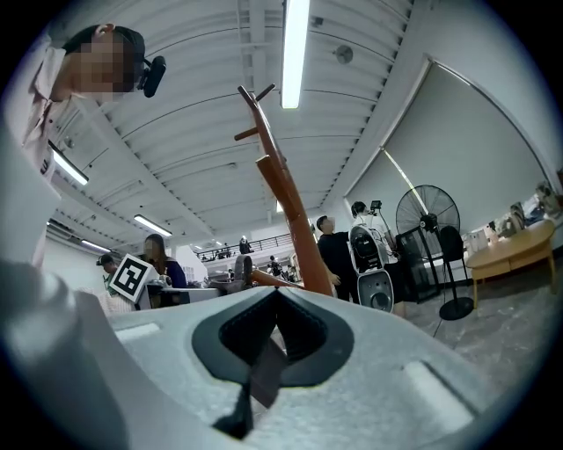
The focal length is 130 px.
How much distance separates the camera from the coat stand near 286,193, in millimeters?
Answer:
168 millimeters
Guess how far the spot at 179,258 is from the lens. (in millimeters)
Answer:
3890 millimeters
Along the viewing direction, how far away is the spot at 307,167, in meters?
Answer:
2.585 meters
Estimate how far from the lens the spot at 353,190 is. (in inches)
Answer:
120.6 inches
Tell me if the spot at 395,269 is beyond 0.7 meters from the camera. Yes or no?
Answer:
yes
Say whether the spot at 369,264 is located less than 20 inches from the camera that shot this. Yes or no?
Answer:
no
